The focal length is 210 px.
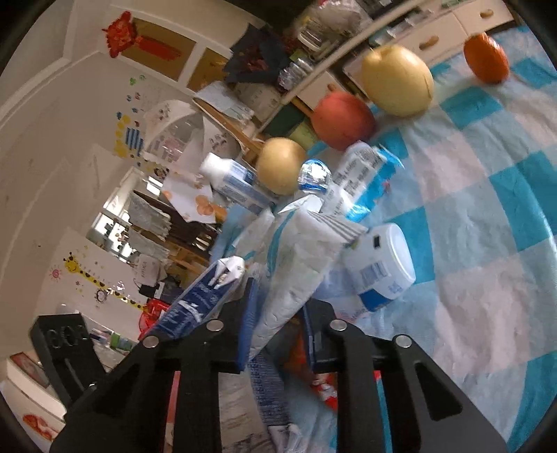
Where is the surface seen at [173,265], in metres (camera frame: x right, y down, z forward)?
(-1.800, 0.592, 3.287)

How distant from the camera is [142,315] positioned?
2.49 meters

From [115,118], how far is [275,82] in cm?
197.0

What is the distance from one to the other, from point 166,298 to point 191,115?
2.60 meters

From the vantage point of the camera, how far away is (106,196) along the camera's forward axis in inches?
117.34

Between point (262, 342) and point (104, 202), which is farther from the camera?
point (104, 202)

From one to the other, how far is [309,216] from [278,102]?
1.36m

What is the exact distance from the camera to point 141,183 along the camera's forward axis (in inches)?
165.08

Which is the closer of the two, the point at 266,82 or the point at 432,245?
the point at 432,245

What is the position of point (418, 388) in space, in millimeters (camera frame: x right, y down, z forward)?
(44, 50, 43)

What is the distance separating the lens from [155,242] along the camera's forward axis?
1506 mm

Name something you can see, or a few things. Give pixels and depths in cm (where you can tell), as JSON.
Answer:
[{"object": "blue milk carton", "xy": [198, 300]}, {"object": "crumpled pouch", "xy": [361, 178], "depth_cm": 16.6}, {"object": "white yoghurt cup", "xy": [383, 268], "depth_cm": 10.4}, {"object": "white tissue pack", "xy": [297, 265], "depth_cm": 9.2}]

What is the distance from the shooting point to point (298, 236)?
10.5 cm

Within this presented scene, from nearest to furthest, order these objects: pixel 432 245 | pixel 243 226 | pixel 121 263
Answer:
pixel 432 245
pixel 243 226
pixel 121 263

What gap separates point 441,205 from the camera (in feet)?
0.38

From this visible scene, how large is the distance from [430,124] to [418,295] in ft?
0.52

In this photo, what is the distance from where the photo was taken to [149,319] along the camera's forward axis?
240.5cm

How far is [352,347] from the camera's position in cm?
6.5
